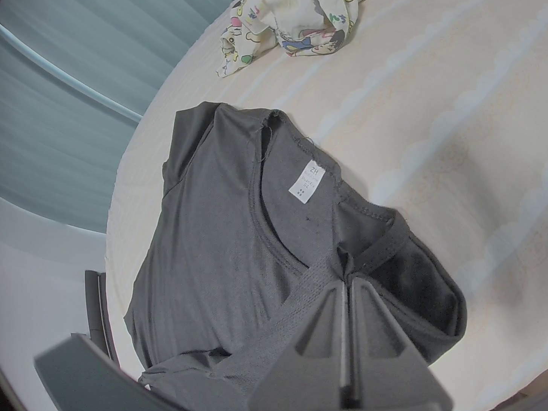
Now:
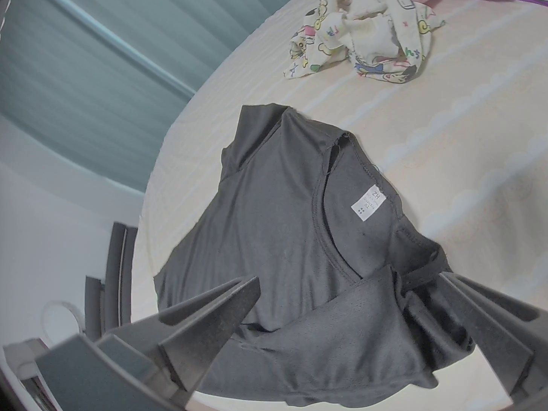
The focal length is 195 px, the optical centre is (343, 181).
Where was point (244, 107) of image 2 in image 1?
[178, 113]
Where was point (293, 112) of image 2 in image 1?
[225, 106]
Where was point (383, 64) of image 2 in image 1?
[310, 37]
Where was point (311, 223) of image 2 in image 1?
[251, 220]
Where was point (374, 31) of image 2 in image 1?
[297, 5]
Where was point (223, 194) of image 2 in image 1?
[167, 211]
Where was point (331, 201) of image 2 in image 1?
[269, 190]
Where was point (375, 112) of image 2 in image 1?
[306, 86]
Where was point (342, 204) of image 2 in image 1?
[280, 190]
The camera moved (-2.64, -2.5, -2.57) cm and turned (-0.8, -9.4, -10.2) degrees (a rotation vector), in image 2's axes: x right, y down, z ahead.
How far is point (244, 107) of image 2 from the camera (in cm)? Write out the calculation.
Match in image 1: (178, 113)
Lens distortion: too large to triangulate
Depth by eye ≈ 31.4 cm
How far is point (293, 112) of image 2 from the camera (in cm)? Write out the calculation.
Match in image 1: (225, 106)
Lens distortion: too large to triangulate
Depth by eye ≈ 27.0 cm
